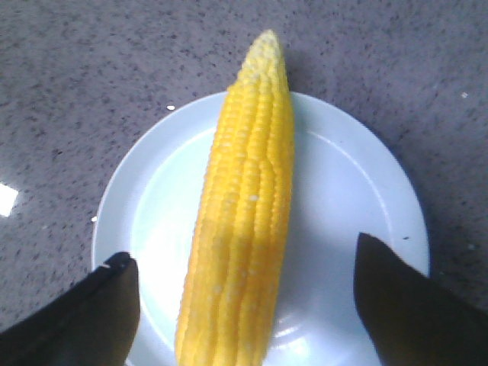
Input: Give me the side offset to the corn at (244, 229), measured from the fingertips. Measure in cm.
Output: left 0.2
Input: Lateral offset, tool tip to the plate at (343, 198)? Measure in cm.
Output: right 5.4
Input: Would moving the gripper 3.8 cm in its pointing direction leave it still before the corn at (244, 229)? (Y/N)
Output: Y.
